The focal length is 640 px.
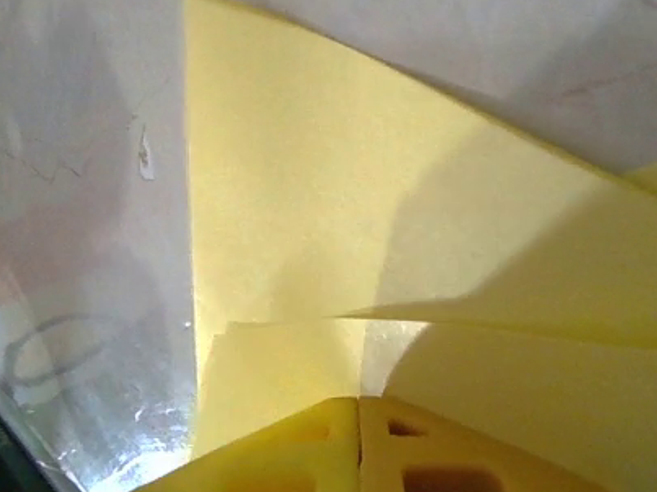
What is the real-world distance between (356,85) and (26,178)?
5.54 inches

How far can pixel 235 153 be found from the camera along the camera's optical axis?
9.6cm

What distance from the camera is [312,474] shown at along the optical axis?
0.073m

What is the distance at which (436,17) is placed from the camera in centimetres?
6.1

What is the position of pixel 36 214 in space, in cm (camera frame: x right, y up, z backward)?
(-8.4, 0.9, -18.7)

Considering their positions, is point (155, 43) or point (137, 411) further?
point (137, 411)

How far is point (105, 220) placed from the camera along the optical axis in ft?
0.485

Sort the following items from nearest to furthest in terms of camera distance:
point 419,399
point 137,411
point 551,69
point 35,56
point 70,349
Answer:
point 551,69 < point 419,399 < point 35,56 < point 137,411 < point 70,349

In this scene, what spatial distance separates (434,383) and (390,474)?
1.5cm

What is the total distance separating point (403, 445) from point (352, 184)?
32 mm

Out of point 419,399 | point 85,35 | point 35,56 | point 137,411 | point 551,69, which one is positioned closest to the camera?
point 551,69

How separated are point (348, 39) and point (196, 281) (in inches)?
2.48

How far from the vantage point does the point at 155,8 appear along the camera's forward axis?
0.100m

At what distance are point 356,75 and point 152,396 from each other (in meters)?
0.119

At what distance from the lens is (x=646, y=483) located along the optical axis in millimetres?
64

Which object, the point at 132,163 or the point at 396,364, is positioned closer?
the point at 396,364

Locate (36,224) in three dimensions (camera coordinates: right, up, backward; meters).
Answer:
(-0.086, 0.007, -0.191)

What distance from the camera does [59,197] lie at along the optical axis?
166 mm

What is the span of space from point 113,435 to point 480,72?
0.184 m

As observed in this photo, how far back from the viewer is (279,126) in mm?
86

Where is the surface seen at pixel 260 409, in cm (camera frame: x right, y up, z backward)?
(-1.2, -2.9, -11.8)

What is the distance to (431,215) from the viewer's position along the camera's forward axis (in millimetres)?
72

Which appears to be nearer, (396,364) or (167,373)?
(396,364)
